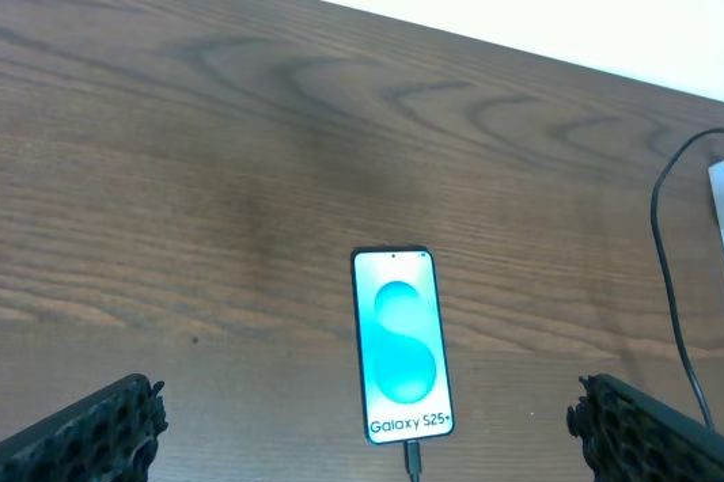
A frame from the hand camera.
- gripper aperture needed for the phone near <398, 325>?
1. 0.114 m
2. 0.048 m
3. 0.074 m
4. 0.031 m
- 3. 0.074 m
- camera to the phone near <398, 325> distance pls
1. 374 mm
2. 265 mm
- 1. 374 mm
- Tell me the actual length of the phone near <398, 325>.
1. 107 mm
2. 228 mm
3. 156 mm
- 3. 156 mm
